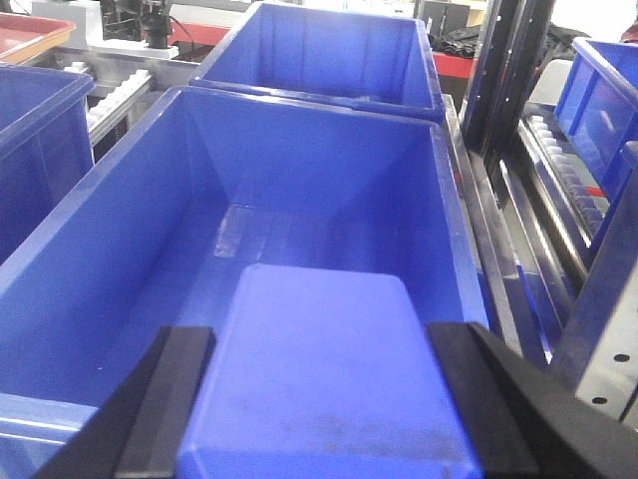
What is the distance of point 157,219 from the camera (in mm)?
601

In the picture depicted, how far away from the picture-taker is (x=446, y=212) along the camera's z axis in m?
0.47

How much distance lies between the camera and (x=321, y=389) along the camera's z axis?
3.09 inches

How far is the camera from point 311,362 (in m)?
0.09

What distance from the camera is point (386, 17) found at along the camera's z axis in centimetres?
103.1

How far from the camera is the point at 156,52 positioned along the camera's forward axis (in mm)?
1181

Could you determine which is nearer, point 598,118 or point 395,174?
point 395,174

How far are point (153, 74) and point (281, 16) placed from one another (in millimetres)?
331

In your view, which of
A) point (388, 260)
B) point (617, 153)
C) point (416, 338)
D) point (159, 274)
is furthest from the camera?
point (617, 153)

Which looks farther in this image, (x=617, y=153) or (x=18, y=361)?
(x=617, y=153)

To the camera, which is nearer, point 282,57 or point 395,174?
point 395,174

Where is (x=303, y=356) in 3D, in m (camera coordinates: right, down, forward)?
(-0.003, 0.023, 0.086)

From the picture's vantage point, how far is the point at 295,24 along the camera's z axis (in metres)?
1.03

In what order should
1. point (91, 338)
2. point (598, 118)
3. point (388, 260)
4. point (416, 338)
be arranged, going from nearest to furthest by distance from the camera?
point (416, 338)
point (91, 338)
point (388, 260)
point (598, 118)

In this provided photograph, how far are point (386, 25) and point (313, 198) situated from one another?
0.51 m

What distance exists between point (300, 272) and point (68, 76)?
668 millimetres

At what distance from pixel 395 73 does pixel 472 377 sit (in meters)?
1.05

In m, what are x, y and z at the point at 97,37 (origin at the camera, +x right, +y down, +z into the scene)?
(-0.560, -0.464, 1.251)

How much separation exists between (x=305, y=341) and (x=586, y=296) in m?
0.41

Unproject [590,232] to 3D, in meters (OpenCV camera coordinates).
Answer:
(0.421, 0.015, 0.780)

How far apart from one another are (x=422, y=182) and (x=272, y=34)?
59.5 cm

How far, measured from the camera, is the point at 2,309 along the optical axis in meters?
0.34

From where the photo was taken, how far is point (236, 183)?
0.71 metres
